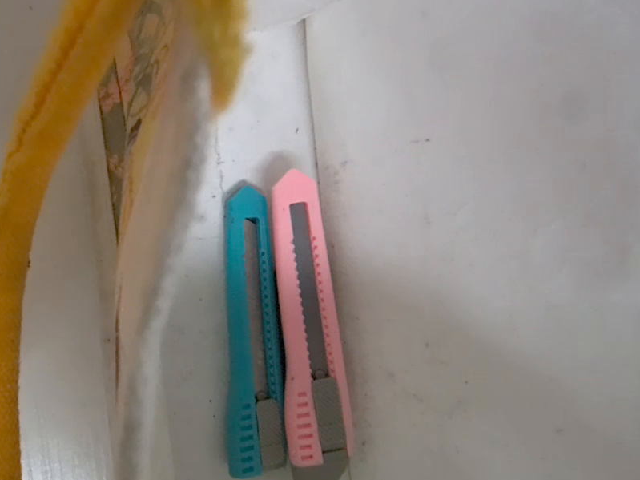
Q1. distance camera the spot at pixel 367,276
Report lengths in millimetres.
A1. 306mm or so.

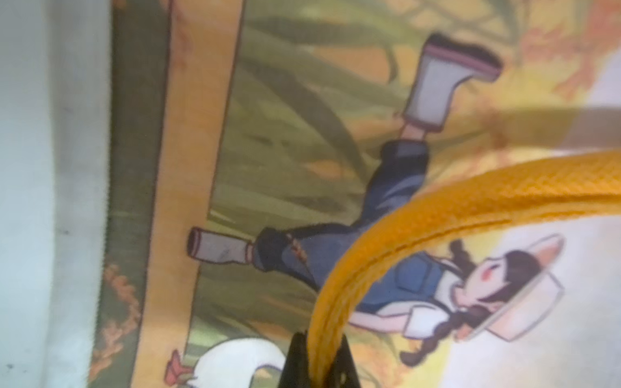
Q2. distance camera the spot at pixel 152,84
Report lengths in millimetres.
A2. 82mm or so.

